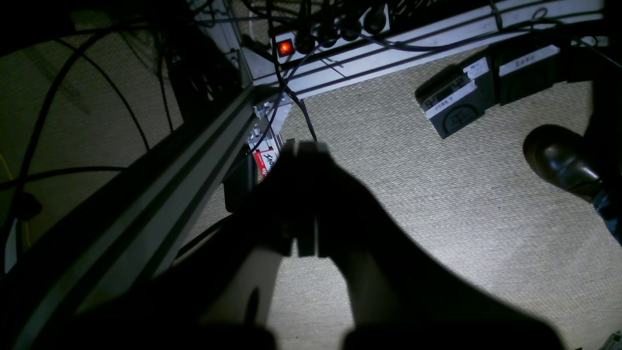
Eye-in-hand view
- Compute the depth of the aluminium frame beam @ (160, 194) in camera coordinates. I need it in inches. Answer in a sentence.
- The aluminium frame beam @ (160, 194) is at a depth of 9 in.
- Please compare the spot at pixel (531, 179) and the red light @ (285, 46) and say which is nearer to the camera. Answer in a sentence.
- Comparing the spot at pixel (531, 179) and the red light @ (285, 46), the smaller distance from the camera belongs to the red light @ (285, 46).
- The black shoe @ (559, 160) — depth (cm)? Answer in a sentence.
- The estimated depth of the black shoe @ (559, 160) from the camera is 55 cm.
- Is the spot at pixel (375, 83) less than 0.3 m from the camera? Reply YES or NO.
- NO
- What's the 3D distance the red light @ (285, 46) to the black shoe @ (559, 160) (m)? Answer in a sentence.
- distance from the red light @ (285, 46) to the black shoe @ (559, 160) is roughly 0.60 m
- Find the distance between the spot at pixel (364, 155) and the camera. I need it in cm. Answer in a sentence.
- The z-distance from the camera to the spot at pixel (364, 155) is 63 cm.
